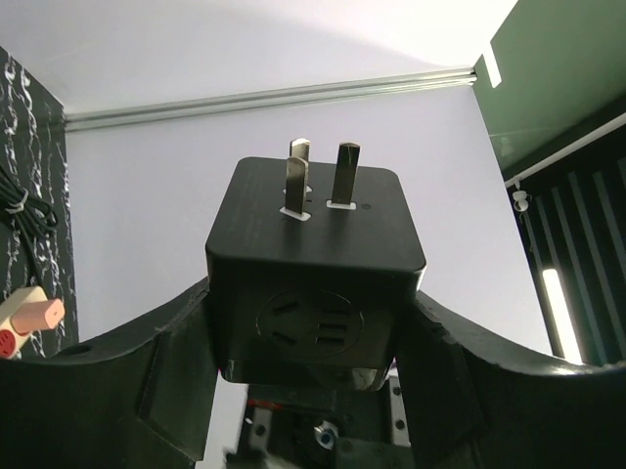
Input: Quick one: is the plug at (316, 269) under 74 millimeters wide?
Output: yes
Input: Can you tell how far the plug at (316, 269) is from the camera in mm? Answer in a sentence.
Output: It's about 101 millimeters away.
